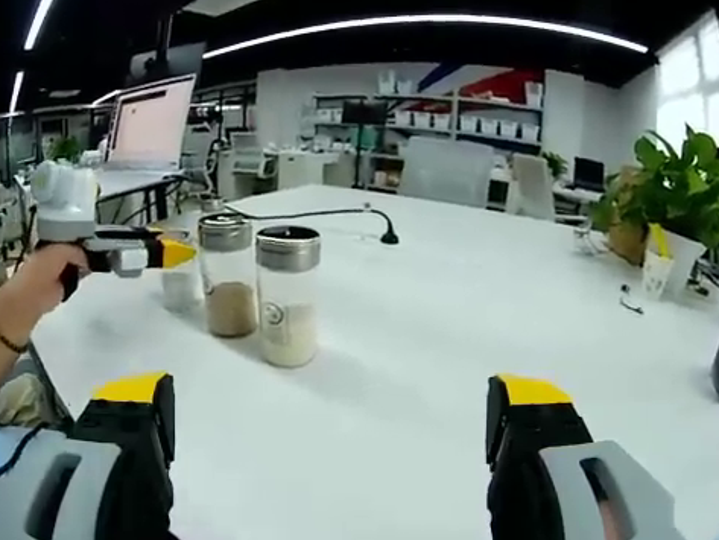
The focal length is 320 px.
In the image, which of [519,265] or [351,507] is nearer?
[351,507]

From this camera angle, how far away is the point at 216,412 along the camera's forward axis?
0.223 meters

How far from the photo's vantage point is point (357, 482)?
18.3cm

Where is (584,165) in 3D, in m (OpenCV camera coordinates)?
(2.299, -0.961, 2.519)

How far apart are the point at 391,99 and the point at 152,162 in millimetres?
5147

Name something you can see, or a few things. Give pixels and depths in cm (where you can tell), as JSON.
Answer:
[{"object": "laptop", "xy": [149, 122], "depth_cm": 63.2}, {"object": "potted plant", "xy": [678, 183]}]

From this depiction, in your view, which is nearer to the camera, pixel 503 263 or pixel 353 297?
pixel 353 297

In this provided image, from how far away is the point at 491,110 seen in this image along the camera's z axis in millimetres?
4336

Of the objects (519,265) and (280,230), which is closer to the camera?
(280,230)

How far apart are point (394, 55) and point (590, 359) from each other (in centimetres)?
580.4

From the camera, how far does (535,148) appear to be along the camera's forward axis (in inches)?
164.71

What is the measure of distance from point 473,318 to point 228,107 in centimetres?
666.1

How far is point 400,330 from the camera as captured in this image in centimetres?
36.8

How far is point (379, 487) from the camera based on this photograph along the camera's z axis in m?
0.180

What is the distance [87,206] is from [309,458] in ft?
0.964

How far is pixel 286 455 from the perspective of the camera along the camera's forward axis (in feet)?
0.651

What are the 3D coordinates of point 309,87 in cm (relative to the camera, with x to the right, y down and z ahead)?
(-90.1, -340.9, 526.3)

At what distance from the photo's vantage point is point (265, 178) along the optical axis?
3.701 metres
